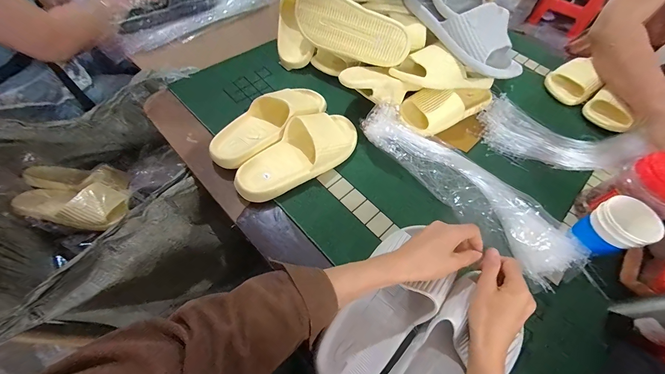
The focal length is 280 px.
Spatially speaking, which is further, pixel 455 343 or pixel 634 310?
pixel 634 310

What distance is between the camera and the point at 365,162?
0.533 m

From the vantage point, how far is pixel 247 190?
1.525ft

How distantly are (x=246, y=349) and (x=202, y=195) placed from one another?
12.69 inches

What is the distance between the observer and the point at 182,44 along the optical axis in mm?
742

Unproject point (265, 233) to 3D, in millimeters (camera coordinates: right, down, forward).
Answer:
(-105, 73, 437)

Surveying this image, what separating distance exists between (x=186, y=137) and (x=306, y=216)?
0.916ft

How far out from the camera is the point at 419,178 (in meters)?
0.517

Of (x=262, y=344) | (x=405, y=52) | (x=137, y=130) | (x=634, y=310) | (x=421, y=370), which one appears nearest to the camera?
(x=262, y=344)

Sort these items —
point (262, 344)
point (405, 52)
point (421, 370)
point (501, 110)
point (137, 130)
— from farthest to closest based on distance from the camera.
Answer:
point (137, 130) → point (501, 110) → point (405, 52) → point (421, 370) → point (262, 344)

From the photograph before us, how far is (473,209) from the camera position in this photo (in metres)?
0.478

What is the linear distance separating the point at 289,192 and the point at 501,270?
1.089ft

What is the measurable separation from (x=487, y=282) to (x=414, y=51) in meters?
0.466

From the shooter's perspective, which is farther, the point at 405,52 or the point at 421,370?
the point at 405,52

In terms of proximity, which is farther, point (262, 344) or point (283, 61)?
point (283, 61)

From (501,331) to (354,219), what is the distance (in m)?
0.246

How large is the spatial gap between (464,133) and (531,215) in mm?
228

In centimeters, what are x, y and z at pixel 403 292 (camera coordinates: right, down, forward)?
(10.1, 15.0, 39.9)

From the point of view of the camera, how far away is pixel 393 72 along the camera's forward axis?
57.2cm

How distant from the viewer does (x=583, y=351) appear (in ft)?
1.283

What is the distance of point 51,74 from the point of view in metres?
0.662

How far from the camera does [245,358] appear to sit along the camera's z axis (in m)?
0.294

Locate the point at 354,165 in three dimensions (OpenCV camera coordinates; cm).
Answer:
(4.1, -4.1, 52.8)
